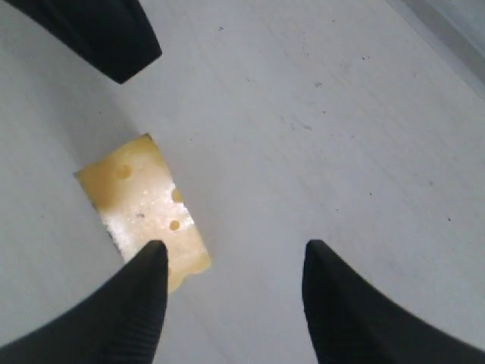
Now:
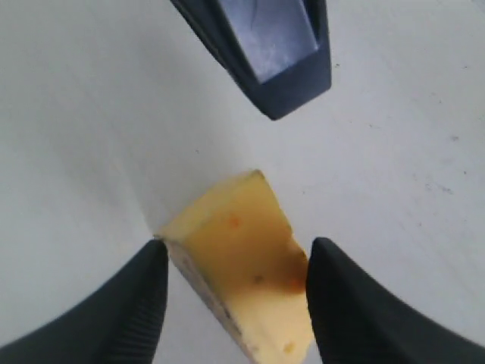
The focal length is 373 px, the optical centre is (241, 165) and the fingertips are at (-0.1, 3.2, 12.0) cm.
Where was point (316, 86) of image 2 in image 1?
[147, 55]
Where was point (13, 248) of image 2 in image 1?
out of view
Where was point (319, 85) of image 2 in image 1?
[150, 53]
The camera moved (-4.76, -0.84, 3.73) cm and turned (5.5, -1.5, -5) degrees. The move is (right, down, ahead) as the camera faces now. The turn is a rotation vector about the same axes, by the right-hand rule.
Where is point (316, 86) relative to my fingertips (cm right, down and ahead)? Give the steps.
Match in image 1: (147, 55)
Lens distortion: small
Corrected for the turn = (147, 55) rotated by (-5.5, 1.5, 5) degrees = (168, 86)
Parallax in x = 168 − 316 = -148 px
Pixels from centre = 168 − 241 = -73 px
Depth = (focal length × move right − pixels from centre × move ahead) ÷ parallax = (373 × (-4.76) − (-73) × 3.73) ÷ (-148) = (-1775.48 − (-272.29)) ÷ (-148) = -1503.19 ÷ (-148) = 10.2 cm
Right of the camera = (x − centre x) × depth ÷ focal length = (316 − 241) × 10.2 ÷ 373 = 2.1 cm
Down from the camera = (y − centre y) × depth ÷ focal length = (86 − 165) × 10.2 ÷ 373 = -2.2 cm
From the fingertips = (right, down, depth) − fingertips = (2.1, -2.2, 10.2) − (-0.1, 3.2, 12.0) = (2.2, -5.4, -1.8) cm
If I closed now, would that point be between the fingertips? no
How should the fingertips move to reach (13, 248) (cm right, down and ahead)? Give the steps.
Match in image 1: out of view, so can't triangulate
Depth ≈ 13.9 cm
Right of the camera = (x − centre x) × depth ÷ focal length = (13 − 241) × 13.9 ÷ 373 = -8.5 cm
Down from the camera = (y − centre y) × depth ÷ focal length = (248 − 165) × 13.9 ÷ 373 = 3.1 cm
From the fingertips = (right, down, depth) − fingertips = (-8.5, 3.1, 13.9) − (-0.1, 3.2, 12.0) = (-8.4, -0.1, 1.9) cm
If I closed now, would that point be between the fingertips? no
